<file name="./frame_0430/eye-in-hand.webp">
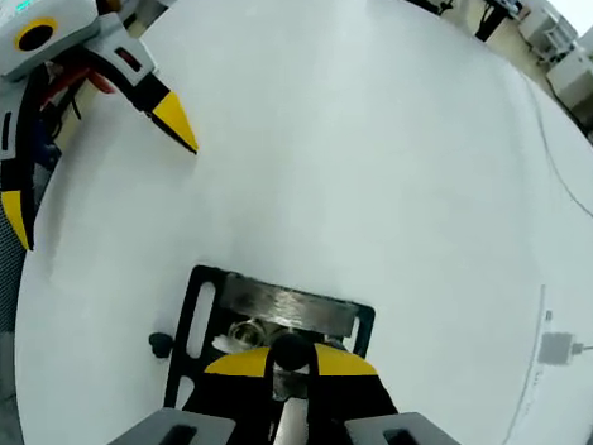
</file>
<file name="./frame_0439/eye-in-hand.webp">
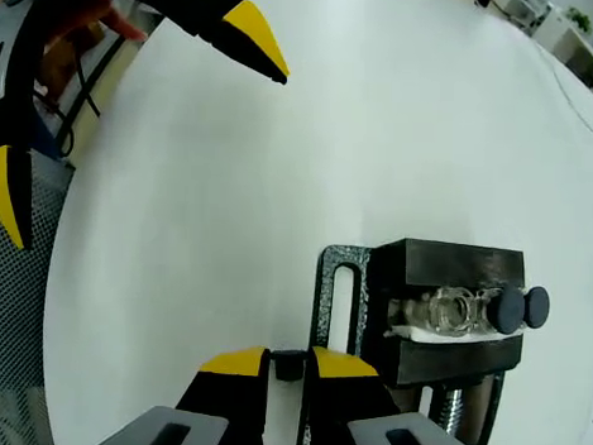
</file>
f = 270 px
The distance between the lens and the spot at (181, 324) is 12.7 cm.
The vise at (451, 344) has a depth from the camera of 9.0 cm.
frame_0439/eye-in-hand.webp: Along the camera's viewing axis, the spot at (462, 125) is 18.3 cm out.
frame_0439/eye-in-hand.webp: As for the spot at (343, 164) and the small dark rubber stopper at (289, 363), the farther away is the spot at (343, 164).
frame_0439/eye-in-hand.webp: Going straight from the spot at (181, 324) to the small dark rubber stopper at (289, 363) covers 6.0 cm.
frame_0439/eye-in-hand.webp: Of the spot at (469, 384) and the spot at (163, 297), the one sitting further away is the spot at (163, 297).
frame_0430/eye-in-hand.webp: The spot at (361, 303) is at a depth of 19.4 cm.
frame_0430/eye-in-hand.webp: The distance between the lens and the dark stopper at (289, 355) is 11.6 cm.
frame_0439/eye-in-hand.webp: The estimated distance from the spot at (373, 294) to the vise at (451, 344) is 4.8 cm.
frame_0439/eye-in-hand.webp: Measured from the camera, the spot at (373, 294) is 12.7 cm away.
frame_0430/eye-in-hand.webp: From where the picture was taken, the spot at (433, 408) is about 17.8 cm away.
